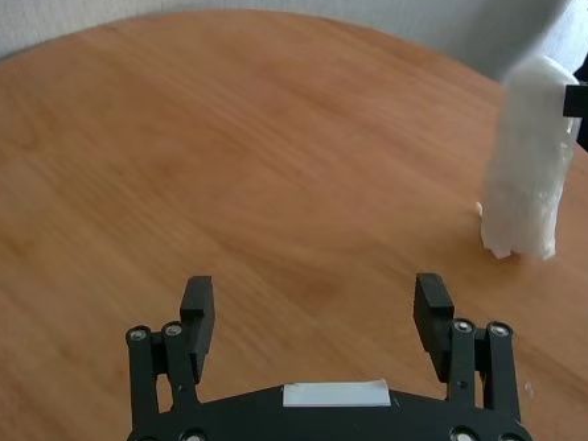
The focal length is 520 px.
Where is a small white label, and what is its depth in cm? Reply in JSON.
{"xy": [332, 394], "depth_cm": 11.3}
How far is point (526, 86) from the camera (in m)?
0.300
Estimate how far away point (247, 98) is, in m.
0.450
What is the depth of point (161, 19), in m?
0.524
